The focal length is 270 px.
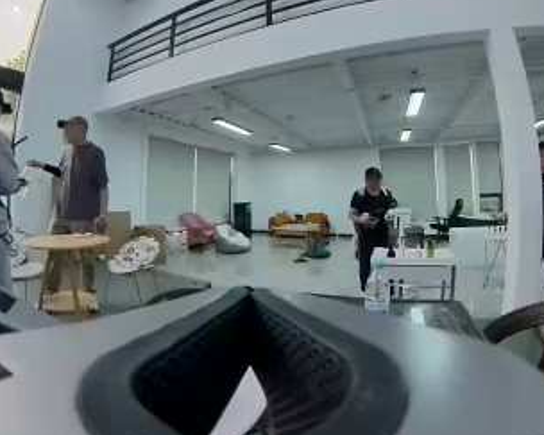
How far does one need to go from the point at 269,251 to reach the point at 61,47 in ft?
17.174

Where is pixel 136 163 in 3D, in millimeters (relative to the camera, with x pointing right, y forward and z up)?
(-2370, 4344, 870)

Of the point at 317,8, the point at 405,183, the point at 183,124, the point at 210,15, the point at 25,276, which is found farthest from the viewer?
the point at 405,183

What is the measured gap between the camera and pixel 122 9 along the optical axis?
3.414 m

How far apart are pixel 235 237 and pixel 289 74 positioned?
3.692m

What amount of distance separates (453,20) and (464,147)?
186.52 inches

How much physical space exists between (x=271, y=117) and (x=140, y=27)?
269.1cm

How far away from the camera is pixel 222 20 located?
8.610 ft

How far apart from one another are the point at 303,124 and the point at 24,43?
495.8 centimetres

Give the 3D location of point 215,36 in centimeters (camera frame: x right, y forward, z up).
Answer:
(-67.1, 270.3, 213.4)

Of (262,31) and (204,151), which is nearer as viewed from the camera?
(262,31)

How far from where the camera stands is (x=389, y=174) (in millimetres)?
6123

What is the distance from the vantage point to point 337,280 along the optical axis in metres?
3.994

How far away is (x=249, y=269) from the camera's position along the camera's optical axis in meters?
4.555

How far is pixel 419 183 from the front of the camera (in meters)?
5.882

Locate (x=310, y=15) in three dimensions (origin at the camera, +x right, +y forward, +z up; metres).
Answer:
(0.388, 2.041, 1.844)

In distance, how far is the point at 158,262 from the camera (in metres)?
4.408

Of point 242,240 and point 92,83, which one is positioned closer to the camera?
point 92,83

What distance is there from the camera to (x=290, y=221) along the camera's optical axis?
6.735m

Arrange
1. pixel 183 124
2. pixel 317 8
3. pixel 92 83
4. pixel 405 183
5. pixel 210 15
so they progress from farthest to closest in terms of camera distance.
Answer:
pixel 405 183 → pixel 183 124 → pixel 92 83 → pixel 210 15 → pixel 317 8

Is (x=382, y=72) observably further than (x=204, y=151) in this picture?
No

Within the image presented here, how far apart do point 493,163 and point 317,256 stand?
179.30 inches

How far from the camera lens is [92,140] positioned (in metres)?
3.530
